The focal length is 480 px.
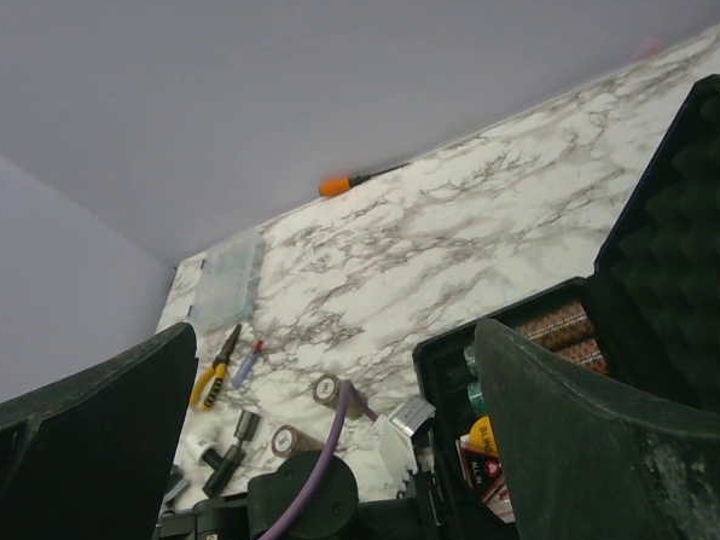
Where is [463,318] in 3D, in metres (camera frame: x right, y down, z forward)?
(0.134, 0.063, 0.616)

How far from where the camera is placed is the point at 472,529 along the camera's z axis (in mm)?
347

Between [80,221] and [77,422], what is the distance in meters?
1.09

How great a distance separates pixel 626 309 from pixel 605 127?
1.100 ft

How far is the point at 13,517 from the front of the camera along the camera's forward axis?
6.8 centimetres

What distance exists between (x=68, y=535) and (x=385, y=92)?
0.77m

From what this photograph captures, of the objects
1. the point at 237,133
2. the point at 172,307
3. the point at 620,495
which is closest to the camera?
the point at 620,495

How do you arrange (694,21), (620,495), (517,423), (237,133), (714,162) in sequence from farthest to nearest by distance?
(237,133) > (694,21) > (714,162) > (517,423) > (620,495)

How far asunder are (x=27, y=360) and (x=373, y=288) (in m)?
0.65

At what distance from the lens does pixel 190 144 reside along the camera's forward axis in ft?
2.86

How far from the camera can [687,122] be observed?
362mm

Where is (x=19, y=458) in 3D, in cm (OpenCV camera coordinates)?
(-5.1, 2.8, 6.9)

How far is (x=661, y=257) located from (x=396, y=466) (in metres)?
0.29

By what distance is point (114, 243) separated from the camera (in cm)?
106.4

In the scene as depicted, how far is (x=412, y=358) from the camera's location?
56.5 cm

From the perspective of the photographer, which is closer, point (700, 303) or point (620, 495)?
point (620, 495)

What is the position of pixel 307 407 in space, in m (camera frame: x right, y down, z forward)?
(-0.075, 0.197, 0.676)

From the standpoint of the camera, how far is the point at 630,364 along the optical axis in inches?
16.88

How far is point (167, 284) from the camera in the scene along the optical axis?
1162mm

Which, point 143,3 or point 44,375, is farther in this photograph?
point 44,375

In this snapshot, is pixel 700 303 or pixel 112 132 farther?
pixel 112 132

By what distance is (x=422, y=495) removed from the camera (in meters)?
0.35

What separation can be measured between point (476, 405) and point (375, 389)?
0.557 ft
